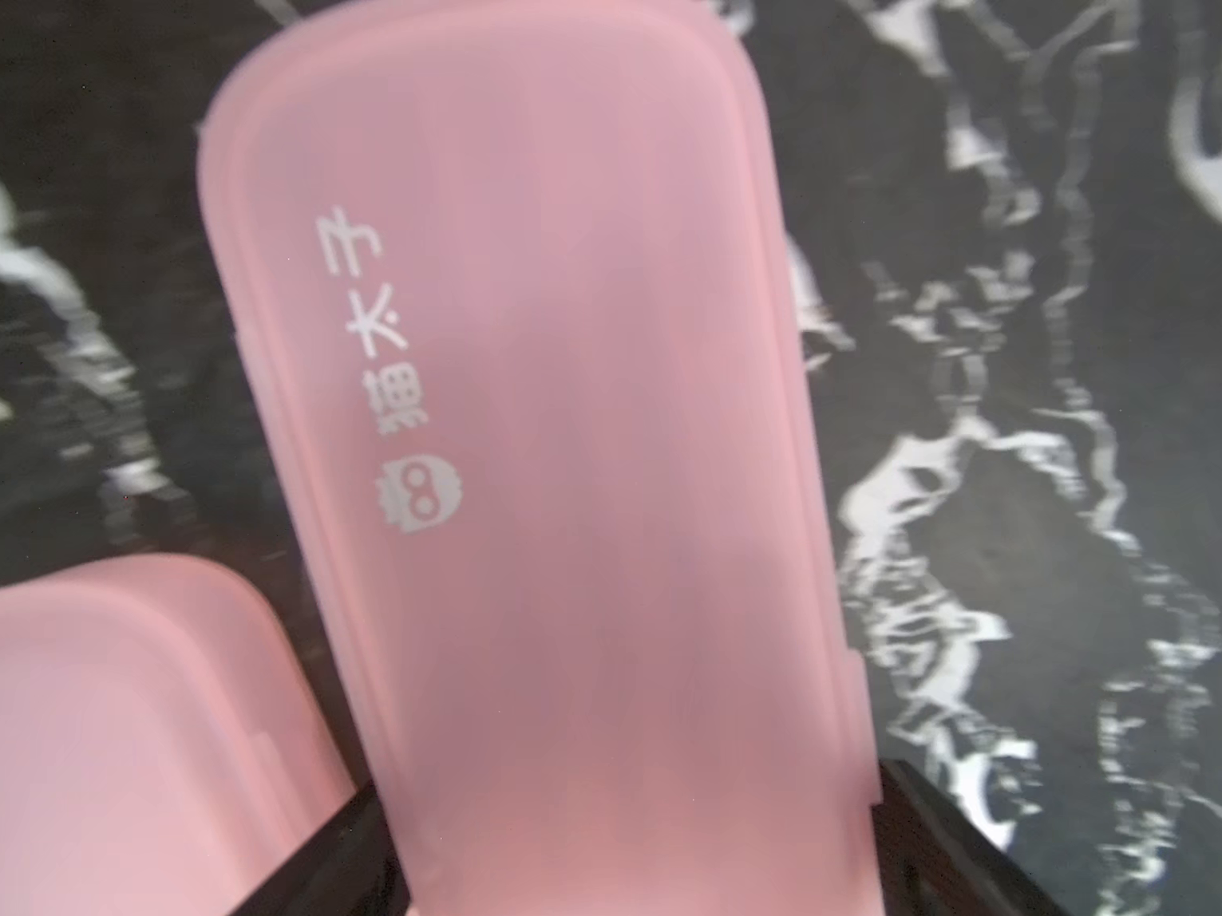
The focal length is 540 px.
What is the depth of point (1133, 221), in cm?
9.8
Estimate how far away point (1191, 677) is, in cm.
11.4
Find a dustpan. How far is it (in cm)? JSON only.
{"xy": [490, 207], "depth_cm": 8.5}
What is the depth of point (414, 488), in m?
0.09
